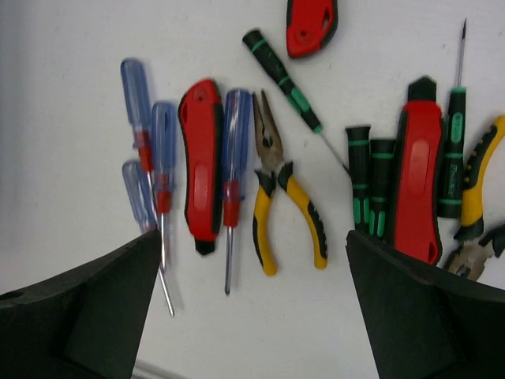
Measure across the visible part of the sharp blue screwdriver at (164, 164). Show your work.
True size: about 16.1 cm
Opposite edges: (164, 102), (164, 268)
Size in the image = 268 - 102 = 166 px
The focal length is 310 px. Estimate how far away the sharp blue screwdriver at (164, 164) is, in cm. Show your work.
Distance from the camera = focal length * true size / size in the image = 310 * 16.1 / 166 = 30.1 cm
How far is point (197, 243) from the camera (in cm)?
29.4
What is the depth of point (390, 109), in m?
0.24
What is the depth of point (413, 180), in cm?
23.1
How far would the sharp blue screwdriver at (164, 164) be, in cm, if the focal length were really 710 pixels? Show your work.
Distance from the camera = focal length * true size / size in the image = 710 * 16.1 / 166 = 68.9 cm
